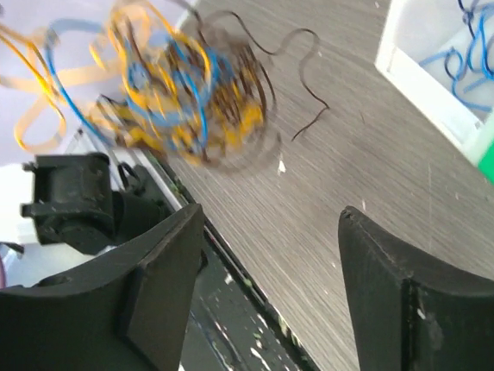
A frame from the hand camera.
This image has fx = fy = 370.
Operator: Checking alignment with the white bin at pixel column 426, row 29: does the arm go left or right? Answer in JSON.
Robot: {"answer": "right"}
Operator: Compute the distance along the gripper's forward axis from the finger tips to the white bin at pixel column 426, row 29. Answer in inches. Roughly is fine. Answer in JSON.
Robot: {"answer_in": 8}
